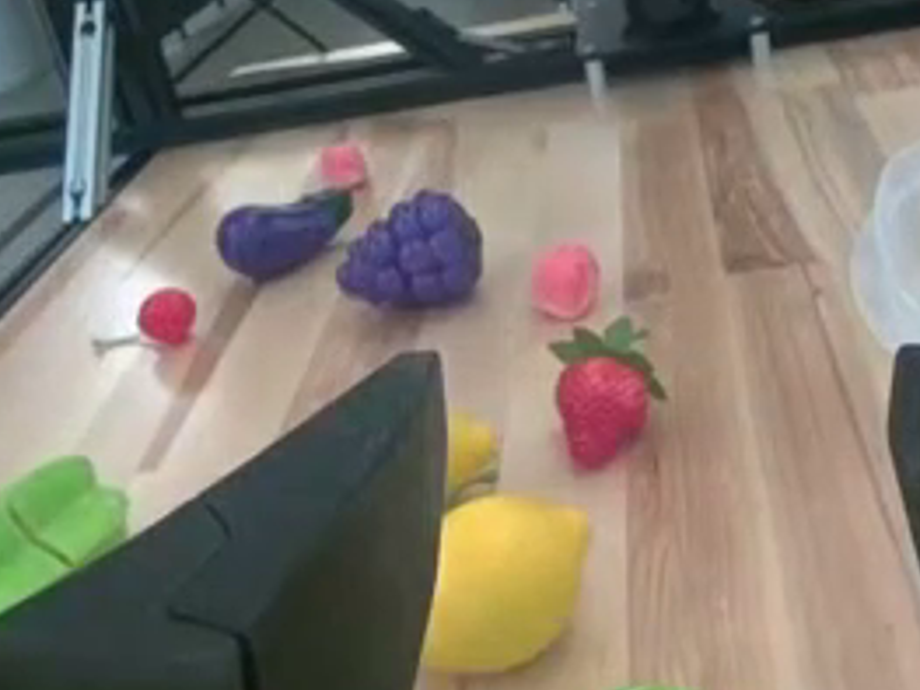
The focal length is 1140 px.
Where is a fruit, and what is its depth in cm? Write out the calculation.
Location: (515, 541)
Opposite edges: (496, 672), (520, 498)
Span in pixels = sqrt((520 - 496)^2 + (672 - 498)^2) = 176 px
Real span: about 4.4 cm
Depth = focal length * real span / span in pixels = 1140 * 4.4 / 176 = 28.5 cm
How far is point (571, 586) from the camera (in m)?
0.301
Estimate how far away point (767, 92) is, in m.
0.671
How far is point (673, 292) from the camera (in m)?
0.479
